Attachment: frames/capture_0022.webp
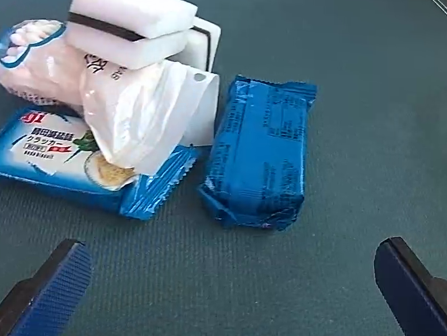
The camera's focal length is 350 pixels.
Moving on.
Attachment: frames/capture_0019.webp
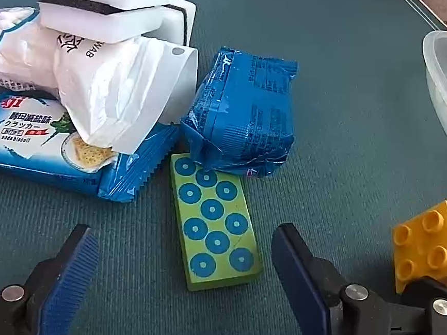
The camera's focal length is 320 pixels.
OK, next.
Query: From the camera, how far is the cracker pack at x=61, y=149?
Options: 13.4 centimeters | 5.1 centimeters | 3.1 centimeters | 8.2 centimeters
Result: 13.4 centimeters
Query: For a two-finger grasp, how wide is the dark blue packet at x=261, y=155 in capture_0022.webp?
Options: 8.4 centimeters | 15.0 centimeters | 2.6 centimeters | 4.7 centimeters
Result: 4.7 centimeters
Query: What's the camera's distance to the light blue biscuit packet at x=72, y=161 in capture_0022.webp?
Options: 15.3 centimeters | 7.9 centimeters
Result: 15.3 centimeters
